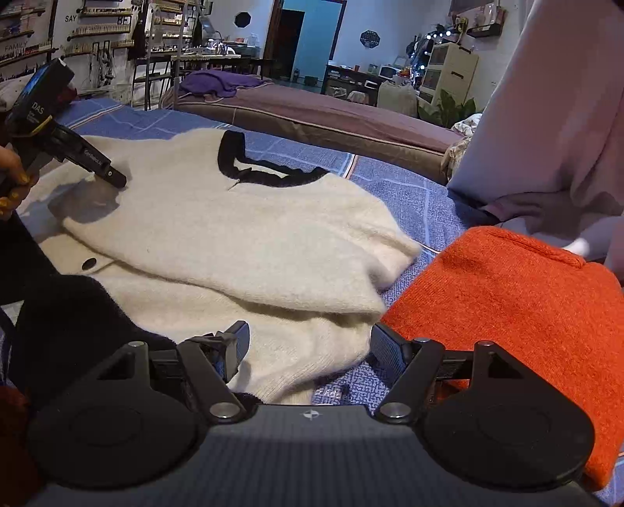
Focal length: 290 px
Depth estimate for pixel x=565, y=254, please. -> 195 mm
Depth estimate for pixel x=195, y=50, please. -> 2567 mm
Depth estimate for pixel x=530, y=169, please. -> 343 mm
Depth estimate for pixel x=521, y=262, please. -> 193 mm
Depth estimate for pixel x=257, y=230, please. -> 300 mm
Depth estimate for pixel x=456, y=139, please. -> 1178 mm
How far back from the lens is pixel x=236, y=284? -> 236 mm
